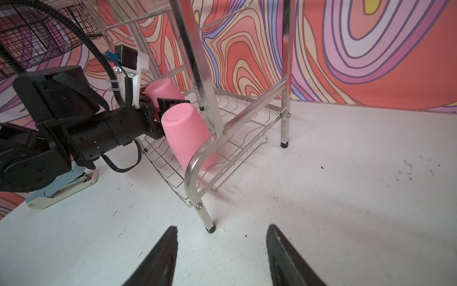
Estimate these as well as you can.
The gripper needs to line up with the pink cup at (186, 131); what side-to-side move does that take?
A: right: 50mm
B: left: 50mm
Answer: B
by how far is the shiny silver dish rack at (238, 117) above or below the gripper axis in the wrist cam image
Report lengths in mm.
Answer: up: 15mm
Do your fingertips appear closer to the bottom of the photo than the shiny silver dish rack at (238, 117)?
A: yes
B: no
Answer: A
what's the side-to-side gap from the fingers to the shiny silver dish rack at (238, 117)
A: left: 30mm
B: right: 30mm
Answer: B
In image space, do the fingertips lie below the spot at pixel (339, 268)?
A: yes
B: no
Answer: B
